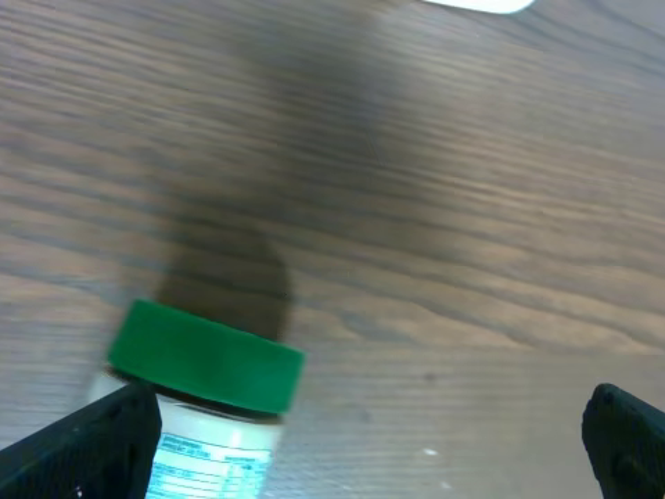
Operator: Verify: the point at [389, 142] has smaller depth from the camera than the point at [229, 269]. Answer yes or no.
Robot: No
Operator: how far between the point at [169, 383] and the point at [268, 392]
Give it in cm.
Robot: About 3.0 centimeters
Operator: Distance between the point at [517, 334] and the point at [389, 142] please
Give it in cm.
Robot: About 12.7 centimeters
Operator: Distance of the point at [452, 114] from camera < 10 centimeters? Answer yes or no.
Robot: No
Operator: Let me check the distance from the point at [229, 269] to the point at [452, 114]. Give it in cm.
Robot: About 15.2 centimeters
Operator: Relative to the camera, is the point at [517, 334] nearer than the point at [629, 190]? Answer yes or no.
Robot: Yes
